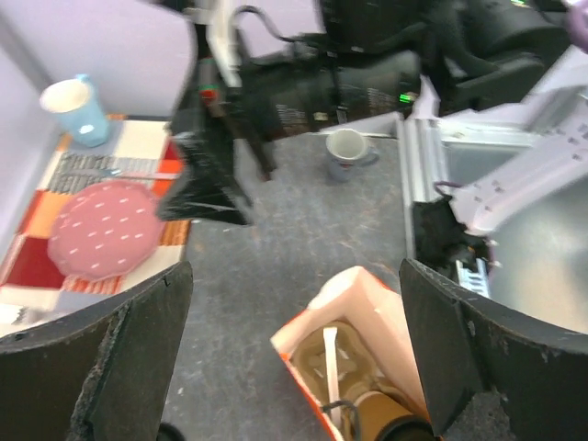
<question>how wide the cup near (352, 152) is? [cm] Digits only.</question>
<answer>8.0</answer>
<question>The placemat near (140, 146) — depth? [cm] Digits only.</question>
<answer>73.1</answer>
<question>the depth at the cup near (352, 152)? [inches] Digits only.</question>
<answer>25.5</answer>
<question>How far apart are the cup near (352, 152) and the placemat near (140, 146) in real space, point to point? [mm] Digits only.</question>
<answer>429</answer>
